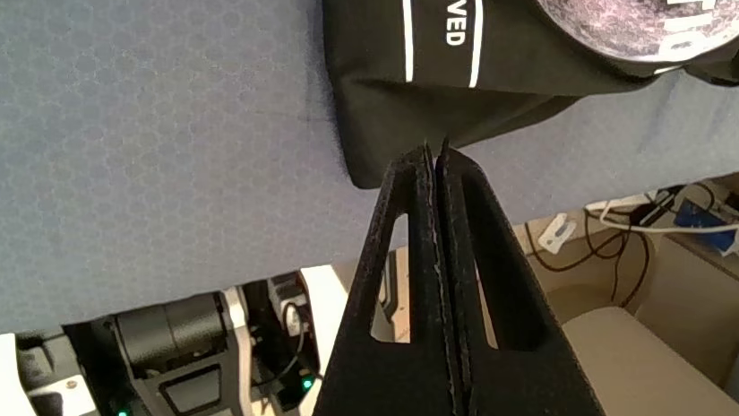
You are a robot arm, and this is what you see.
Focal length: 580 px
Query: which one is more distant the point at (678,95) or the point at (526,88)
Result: point at (678,95)
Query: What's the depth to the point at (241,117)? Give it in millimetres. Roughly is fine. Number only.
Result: 235
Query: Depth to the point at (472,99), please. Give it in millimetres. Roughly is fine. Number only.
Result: 257
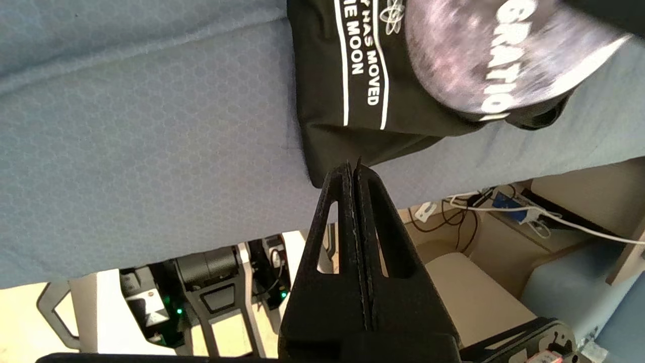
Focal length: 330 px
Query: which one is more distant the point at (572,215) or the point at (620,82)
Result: point at (572,215)
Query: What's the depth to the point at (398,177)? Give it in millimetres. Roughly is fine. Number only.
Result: 316
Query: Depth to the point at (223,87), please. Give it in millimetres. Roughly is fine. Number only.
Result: 200
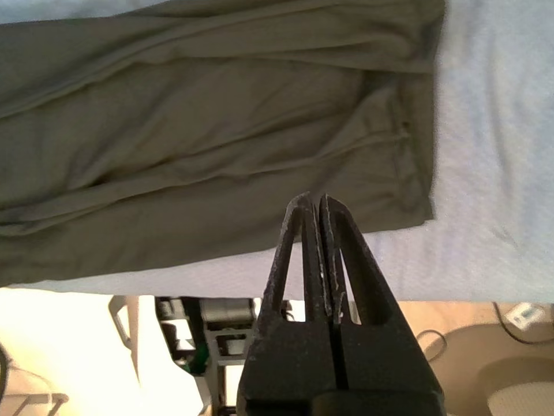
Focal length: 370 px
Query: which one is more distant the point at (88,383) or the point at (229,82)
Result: point at (88,383)
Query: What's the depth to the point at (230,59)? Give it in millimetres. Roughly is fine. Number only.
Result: 302
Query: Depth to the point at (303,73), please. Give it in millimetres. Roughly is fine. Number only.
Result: 306
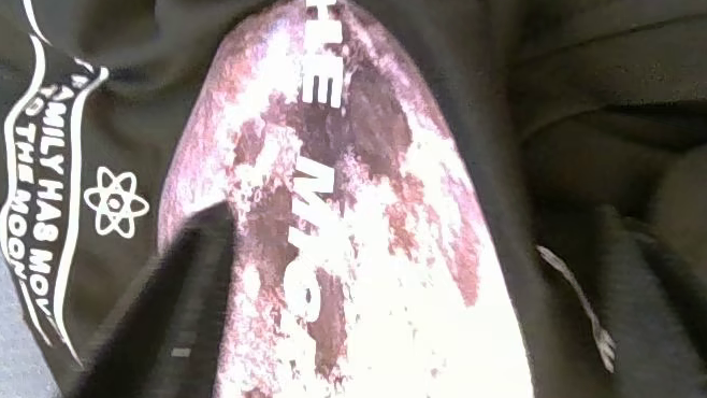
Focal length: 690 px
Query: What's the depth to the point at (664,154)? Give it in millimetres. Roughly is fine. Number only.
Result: 164
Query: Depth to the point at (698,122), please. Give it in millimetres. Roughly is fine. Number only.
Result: 160
